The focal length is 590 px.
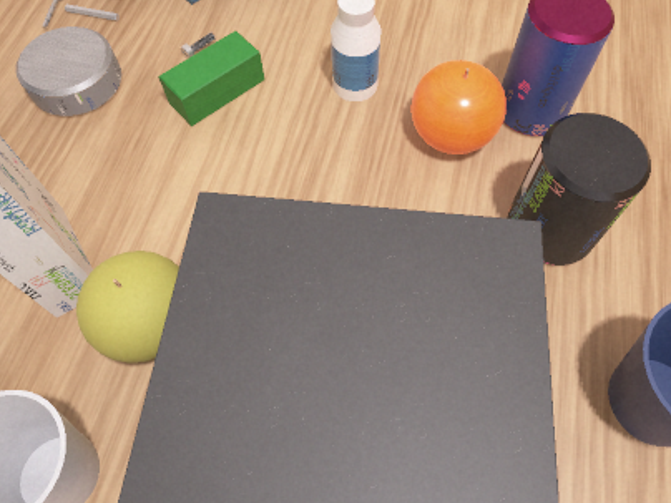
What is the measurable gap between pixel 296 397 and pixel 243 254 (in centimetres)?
9.6

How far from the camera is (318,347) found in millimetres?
351

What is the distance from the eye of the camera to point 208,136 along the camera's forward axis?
0.54 m

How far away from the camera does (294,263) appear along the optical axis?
375 mm

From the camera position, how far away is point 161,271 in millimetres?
412

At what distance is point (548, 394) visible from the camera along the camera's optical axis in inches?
13.25

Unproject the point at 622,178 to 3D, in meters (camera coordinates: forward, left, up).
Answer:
(0.383, -0.190, 0.048)

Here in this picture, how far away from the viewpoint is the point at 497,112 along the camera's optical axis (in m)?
0.47

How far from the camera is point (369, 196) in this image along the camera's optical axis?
0.51 m

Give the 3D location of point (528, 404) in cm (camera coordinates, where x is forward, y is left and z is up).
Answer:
(33.4, -10.9, -8.5)

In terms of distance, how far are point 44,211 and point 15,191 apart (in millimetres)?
55

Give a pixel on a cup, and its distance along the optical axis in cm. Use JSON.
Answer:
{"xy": [7, 467], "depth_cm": 40.3}

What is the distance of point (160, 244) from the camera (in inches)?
19.40

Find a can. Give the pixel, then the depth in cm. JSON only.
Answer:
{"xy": [68, 70], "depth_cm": 53.0}
